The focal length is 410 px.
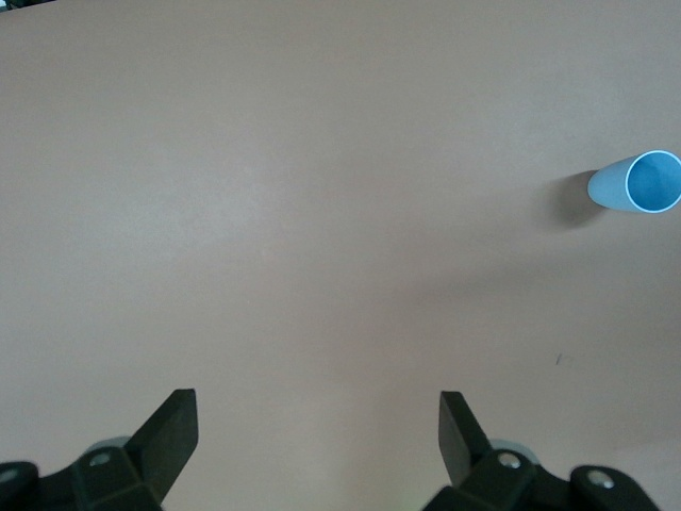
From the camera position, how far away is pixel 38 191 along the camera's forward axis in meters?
0.619

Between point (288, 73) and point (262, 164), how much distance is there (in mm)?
136

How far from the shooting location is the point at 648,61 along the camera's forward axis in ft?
1.955

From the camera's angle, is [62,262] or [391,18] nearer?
[391,18]

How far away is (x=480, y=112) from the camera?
606 mm

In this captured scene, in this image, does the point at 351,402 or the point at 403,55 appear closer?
the point at 403,55

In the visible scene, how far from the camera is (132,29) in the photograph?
592mm

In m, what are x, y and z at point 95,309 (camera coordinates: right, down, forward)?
(-0.389, 0.077, 0.640)

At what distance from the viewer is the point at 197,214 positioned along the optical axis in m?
0.623

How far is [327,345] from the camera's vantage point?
0.647 m

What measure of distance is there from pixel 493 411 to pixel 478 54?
548 millimetres

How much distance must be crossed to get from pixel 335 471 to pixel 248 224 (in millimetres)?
423

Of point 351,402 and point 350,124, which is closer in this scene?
point 350,124

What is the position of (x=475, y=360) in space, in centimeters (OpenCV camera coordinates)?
(20.7, 15.8, 65.0)

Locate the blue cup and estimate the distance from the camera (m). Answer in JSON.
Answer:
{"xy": [638, 184], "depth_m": 0.584}

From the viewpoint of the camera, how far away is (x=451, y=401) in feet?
0.455

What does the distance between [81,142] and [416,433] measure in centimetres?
68.6

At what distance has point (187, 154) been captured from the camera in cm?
61.3
